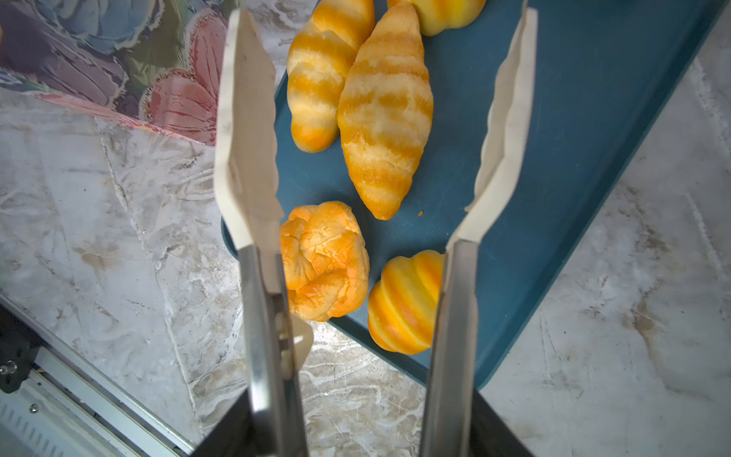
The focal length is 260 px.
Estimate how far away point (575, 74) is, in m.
0.199
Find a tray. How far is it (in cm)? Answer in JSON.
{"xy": [618, 50], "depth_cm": 19.4}
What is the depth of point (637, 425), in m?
0.208
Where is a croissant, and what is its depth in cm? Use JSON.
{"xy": [387, 99], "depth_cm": 16.6}
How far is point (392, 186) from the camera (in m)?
0.184
